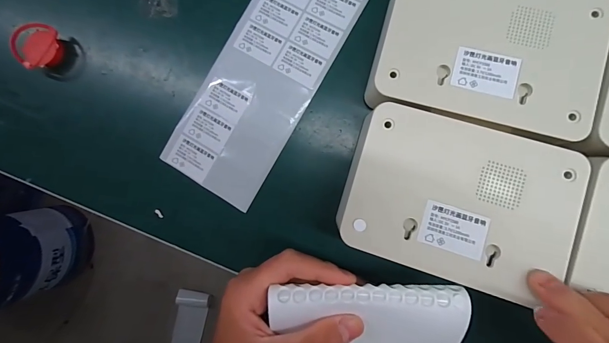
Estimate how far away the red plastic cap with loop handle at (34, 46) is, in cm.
31.0
